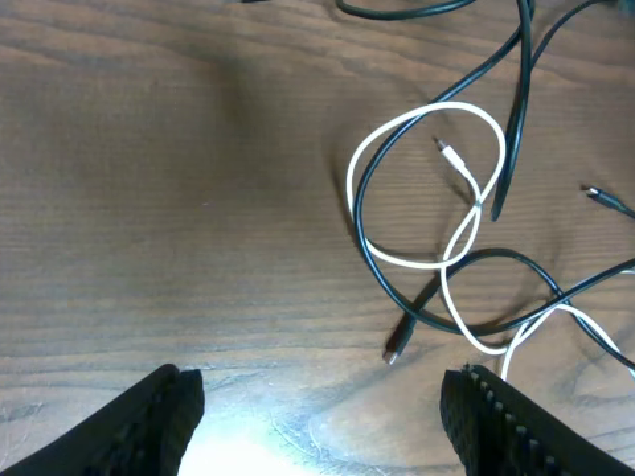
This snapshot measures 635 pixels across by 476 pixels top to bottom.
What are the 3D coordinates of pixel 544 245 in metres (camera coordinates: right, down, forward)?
(0.163, 0.005, 0.305)

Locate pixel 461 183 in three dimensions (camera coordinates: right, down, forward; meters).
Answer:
(0.099, -0.038, 0.294)

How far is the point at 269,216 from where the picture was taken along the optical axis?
255mm

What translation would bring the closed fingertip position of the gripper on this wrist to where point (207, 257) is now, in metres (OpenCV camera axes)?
(-0.063, -0.023, 0.147)

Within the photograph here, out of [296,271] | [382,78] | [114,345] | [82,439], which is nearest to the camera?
[82,439]

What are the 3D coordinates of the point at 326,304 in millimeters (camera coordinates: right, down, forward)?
(5, 40, 257)

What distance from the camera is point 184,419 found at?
0.096 m

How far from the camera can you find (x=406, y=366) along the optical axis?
0.870ft

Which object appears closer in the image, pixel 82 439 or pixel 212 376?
pixel 82 439

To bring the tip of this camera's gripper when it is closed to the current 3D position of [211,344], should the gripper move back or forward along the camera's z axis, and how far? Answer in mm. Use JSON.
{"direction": "forward", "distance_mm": 141}

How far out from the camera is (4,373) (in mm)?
209

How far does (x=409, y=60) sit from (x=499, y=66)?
75mm

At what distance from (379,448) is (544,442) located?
0.214 m

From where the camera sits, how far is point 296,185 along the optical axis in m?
0.262

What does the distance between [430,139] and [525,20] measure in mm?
123

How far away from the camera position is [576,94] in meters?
0.333

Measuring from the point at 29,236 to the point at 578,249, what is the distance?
353mm

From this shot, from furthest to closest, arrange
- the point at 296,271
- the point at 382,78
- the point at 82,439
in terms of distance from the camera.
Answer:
the point at 382,78
the point at 296,271
the point at 82,439

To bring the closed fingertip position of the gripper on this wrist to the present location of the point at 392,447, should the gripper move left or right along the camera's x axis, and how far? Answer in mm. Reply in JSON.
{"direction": "right", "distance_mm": 44}

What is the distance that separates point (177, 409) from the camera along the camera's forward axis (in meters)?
0.092

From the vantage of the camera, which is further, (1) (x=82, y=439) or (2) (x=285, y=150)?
(2) (x=285, y=150)

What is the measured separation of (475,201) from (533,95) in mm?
103

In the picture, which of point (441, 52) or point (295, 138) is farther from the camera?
point (441, 52)

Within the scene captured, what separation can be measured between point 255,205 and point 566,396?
0.249 metres

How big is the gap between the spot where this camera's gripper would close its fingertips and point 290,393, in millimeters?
159

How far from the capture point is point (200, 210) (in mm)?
245

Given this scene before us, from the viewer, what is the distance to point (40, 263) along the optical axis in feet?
0.722
